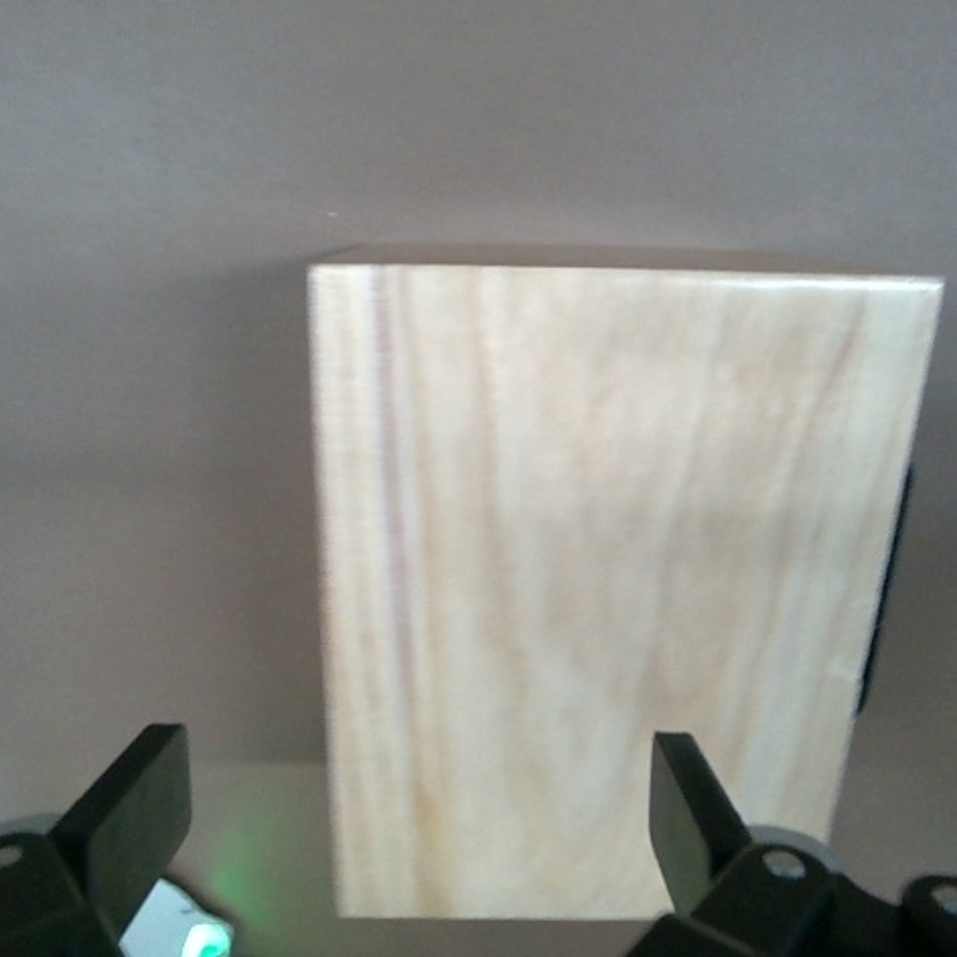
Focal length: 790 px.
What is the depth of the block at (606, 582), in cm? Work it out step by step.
True size ≈ 25.6 cm
Endpoints: (323, 582), (878, 582)
Size in pixels = 878 − 323 = 555 px
Depth = focal length × true size / size in pixels = 790 × 25.6 / 555 = 36.4 cm
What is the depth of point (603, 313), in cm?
32.1
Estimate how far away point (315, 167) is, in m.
0.50
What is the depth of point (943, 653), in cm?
61.5
